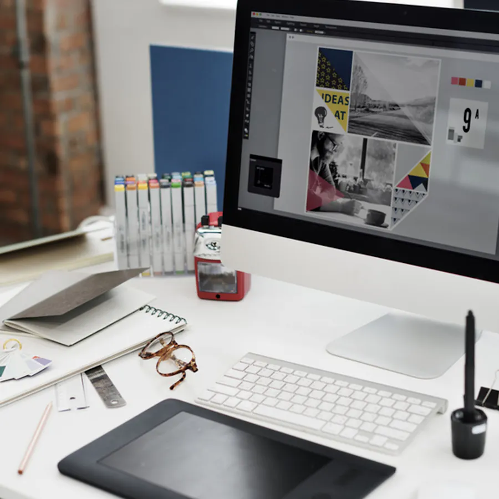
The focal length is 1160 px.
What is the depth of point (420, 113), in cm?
150.8
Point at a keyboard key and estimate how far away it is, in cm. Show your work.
Location: (289, 417)
Edge pixels: (255, 408), (322, 426)
Size in the image = sqrt((322 - 255)^2 + (426 - 408)^2) = 69 px
Actual size: about 8.5 cm
Distance = focal length * actual size / size in the image = 1160 * 8.5 / 69 = 142.9 cm
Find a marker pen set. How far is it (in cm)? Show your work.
Location: (161, 219)
Edge pixels: (123, 268), (196, 172)
Size in the image = sqrt((196 - 123)^2 + (268 - 172)^2) = 121 px
Actual size: about 20.2 cm
Distance = focal length * actual size / size in the image = 1160 * 20.2 / 121 = 193.7 cm
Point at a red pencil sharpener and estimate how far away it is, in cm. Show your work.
Location: (213, 265)
Edge pixels: (202, 217), (227, 300)
Size in the image = sqrt((227 - 202)^2 + (300 - 217)^2) = 87 px
Actual size: about 13.6 cm
Distance = focal length * actual size / size in the image = 1160 * 13.6 / 87 = 181.3 cm
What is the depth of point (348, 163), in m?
1.573
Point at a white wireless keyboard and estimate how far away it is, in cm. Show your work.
Location: (323, 402)
Edge pixels: (214, 384), (441, 413)
Size in the image = sqrt((441 - 214)^2 + (413 - 384)^2) = 229 px
Actual size: about 28.5 cm
Distance = focal length * actual size / size in the image = 1160 * 28.5 / 229 = 144.4 cm
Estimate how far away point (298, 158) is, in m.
1.618
